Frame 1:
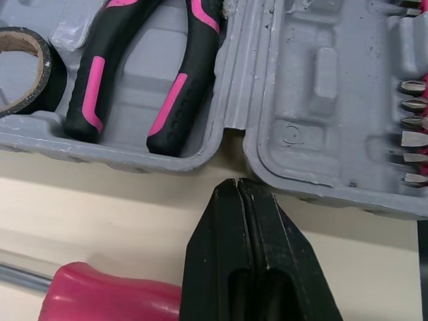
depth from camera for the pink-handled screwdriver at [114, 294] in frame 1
Roughly 8.1 cm.
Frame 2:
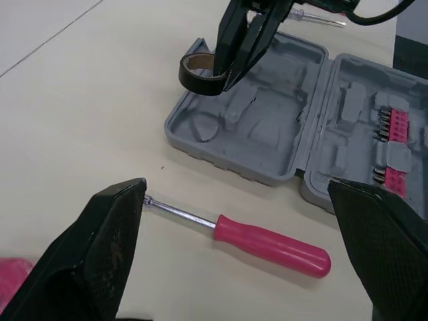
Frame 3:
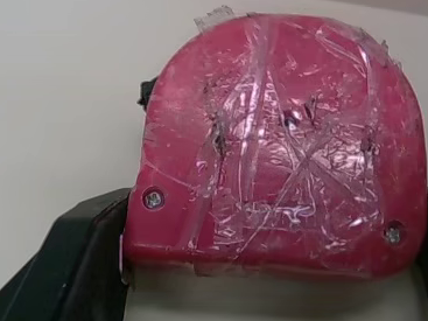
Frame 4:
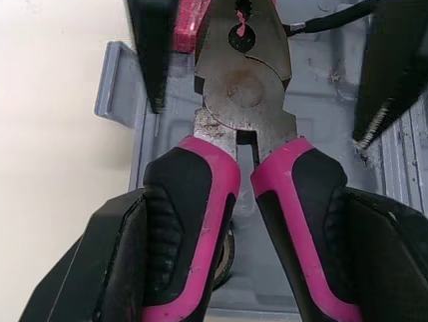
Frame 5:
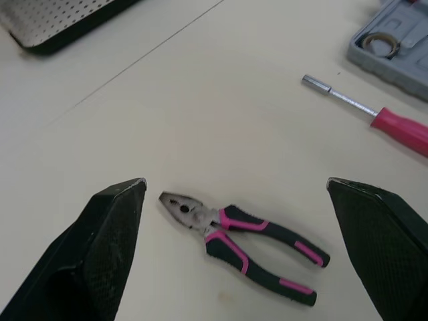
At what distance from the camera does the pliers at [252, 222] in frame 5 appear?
Somewhere near 22.7 cm.
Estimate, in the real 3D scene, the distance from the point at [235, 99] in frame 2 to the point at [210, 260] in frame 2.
I get 15.1 cm.
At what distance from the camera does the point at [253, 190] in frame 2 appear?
I'd say 22.2 cm.
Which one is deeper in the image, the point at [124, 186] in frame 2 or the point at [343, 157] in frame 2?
The point at [343, 157] in frame 2 is deeper.
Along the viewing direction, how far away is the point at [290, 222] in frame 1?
7.4 cm.
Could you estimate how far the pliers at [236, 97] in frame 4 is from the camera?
The camera is 10.9 cm from the pliers at [236, 97] in frame 4.
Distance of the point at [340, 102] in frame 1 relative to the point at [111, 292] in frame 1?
About 11.0 cm apart.
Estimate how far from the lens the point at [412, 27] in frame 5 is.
The depth is 31.0 cm.
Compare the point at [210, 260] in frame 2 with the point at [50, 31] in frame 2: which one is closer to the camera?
Looks like the point at [210, 260] in frame 2.
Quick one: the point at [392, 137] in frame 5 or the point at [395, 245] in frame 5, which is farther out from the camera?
Looks like the point at [392, 137] in frame 5.
